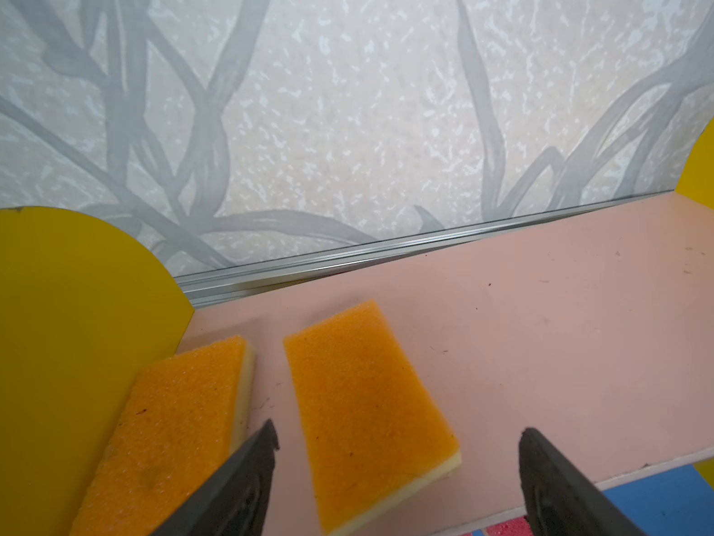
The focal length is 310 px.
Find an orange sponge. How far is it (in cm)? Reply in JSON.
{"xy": [381, 442], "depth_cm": 15.1}
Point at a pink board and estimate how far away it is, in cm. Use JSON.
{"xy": [636, 326], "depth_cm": 20.3}
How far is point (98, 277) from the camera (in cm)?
19.4
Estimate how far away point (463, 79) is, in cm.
28.3
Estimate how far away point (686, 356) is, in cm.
18.2
